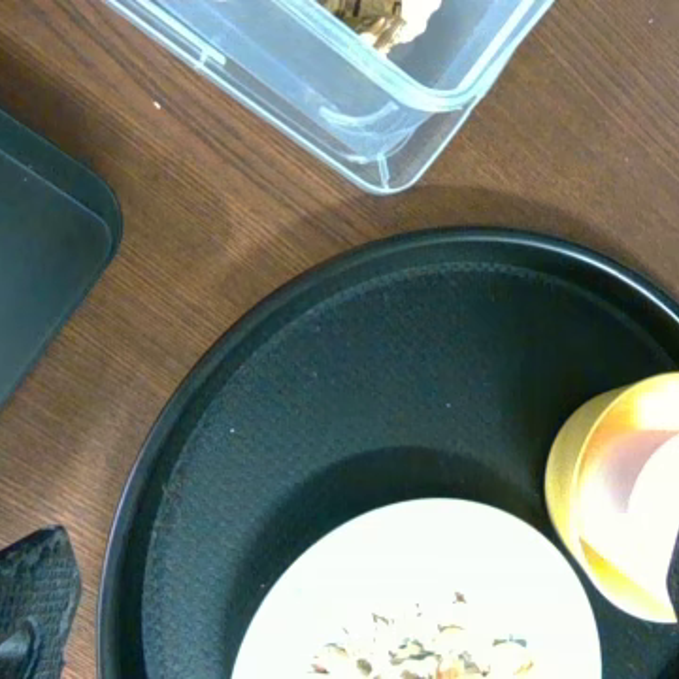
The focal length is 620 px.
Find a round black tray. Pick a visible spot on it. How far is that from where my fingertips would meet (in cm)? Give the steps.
Where the fingertips would meet: pixel (372, 557), depth ~ 9.5 cm
Round black tray: pixel (391, 385), depth ~ 30.9 cm
Forward = object depth - fingertip depth = 30.9 - 9.5 = 21.4 cm
Right of the fingertips ~ 0.7 cm
Down from the fingertips ~ -1.1 cm
Straight-line distance = sqrt(forward**2 + right**2 + down**2) = sqrt(21.4**2 + 0.7**2 + (-1.1)**2) = 21.4 cm
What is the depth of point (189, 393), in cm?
27.1
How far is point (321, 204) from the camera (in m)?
0.30
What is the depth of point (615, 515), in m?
0.25
